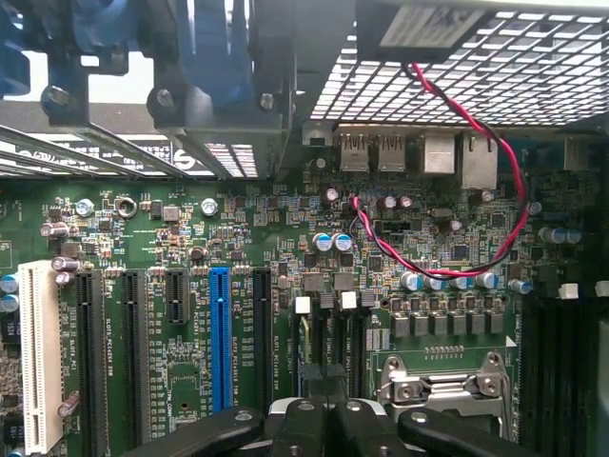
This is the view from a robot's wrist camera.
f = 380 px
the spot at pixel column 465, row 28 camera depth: 5.2 centimetres.
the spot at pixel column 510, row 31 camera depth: 7.9 centimetres.
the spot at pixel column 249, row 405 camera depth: 19.3 centimetres.
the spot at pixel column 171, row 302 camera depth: 18.0 centimetres.
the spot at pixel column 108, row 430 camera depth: 18.6 centimetres.
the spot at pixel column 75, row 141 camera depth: 17.5 centimetres.
